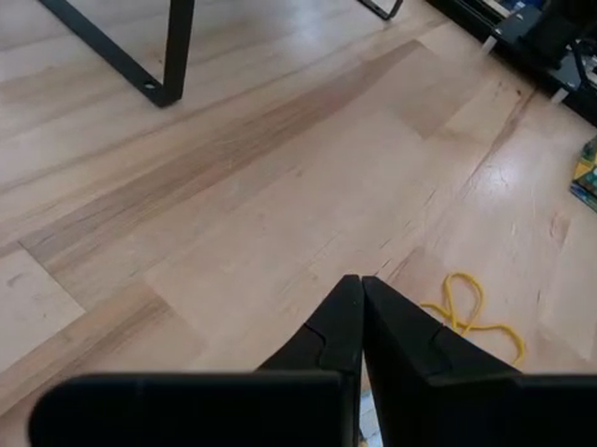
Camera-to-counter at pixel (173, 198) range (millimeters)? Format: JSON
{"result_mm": 220}
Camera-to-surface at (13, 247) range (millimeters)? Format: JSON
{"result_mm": 180}
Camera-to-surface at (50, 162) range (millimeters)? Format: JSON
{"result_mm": 210}
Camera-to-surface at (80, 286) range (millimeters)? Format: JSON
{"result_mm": 179}
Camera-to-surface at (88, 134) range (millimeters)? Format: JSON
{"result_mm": 227}
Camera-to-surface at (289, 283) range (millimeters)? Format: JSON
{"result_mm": 211}
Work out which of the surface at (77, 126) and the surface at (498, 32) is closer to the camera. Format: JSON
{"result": "surface at (77, 126)"}
